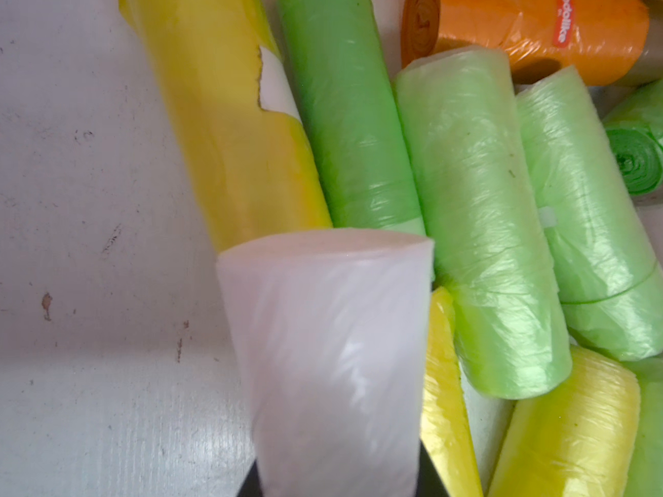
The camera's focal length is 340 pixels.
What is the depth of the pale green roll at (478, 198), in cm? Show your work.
Real size ≈ 14.2 cm
Opposite edges: (446, 52), (522, 398)
Size in pixels = √((522 - 446)² + (398 - 52)²) = 354 px
Depth = focal length × real size / size in pixels = 340 × 14.2 / 354 = 13.6 cm
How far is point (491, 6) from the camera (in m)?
0.15
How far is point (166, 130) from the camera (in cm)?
15.7
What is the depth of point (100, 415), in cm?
14.8
